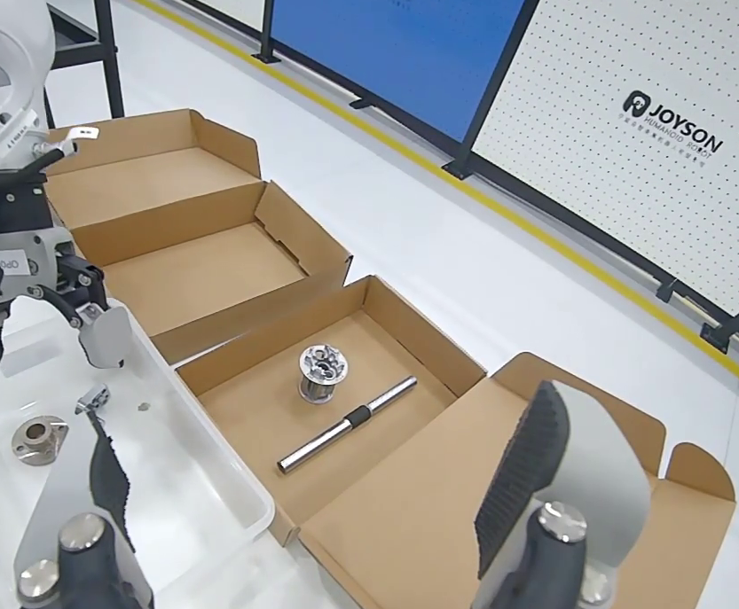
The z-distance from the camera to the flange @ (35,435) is fifteen inches.
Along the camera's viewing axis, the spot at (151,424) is seventeen inches out.
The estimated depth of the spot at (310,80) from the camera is ninety-four inches.
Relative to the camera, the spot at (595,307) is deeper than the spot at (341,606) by forty-nine inches.
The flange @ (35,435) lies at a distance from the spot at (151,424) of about four inches.
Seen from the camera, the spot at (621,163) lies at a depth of seventy-one inches.
